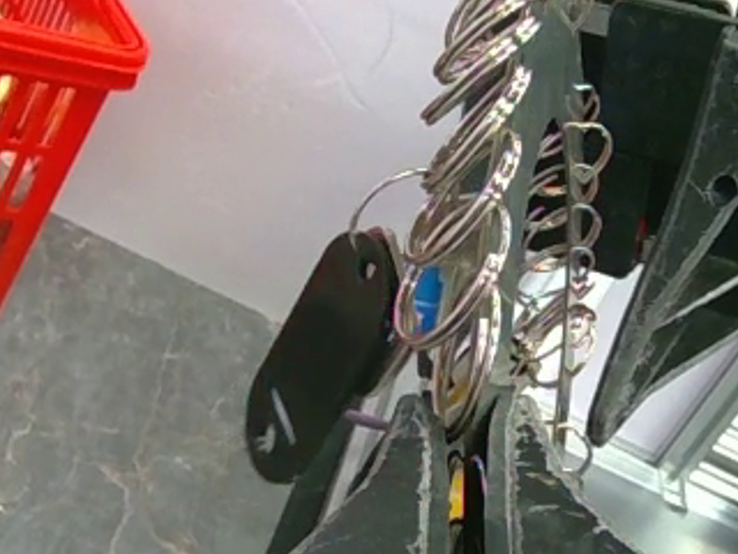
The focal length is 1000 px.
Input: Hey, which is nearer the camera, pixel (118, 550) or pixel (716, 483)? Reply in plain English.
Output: For pixel (118, 550) versus pixel (716, 483), closer to the camera is pixel (118, 550).
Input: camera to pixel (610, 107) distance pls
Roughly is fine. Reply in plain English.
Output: In this image, the depth of pixel (610, 107) is roughly 0.31 m.
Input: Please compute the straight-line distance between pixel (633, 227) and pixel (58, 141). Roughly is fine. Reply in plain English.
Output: The vector from pixel (633, 227) to pixel (58, 141) has a length of 0.40 m.
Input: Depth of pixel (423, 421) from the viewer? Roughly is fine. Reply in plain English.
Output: Relative to the camera, pixel (423, 421) sits at a depth of 0.13 m.
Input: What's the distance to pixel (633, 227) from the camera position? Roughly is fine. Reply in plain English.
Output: The distance from the camera to pixel (633, 227) comes out to 0.33 m.
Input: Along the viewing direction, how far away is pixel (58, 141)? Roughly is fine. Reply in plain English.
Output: In this image, the depth of pixel (58, 141) is roughly 0.61 m.
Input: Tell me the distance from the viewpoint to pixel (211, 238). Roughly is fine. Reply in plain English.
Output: The range from the camera to pixel (211, 238) is 0.90 m.
